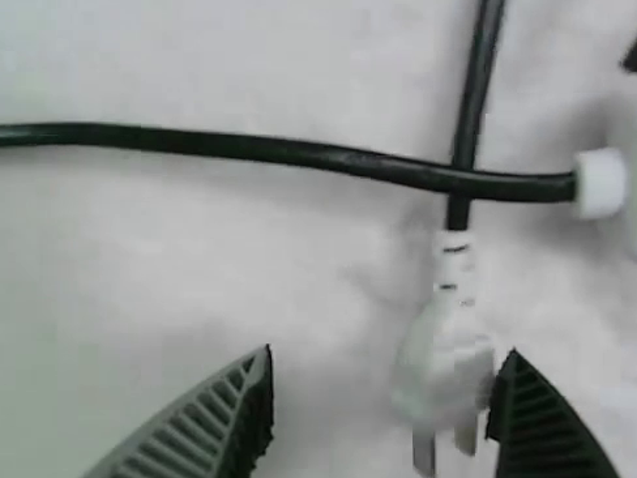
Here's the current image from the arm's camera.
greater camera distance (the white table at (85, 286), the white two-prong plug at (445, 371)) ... white table
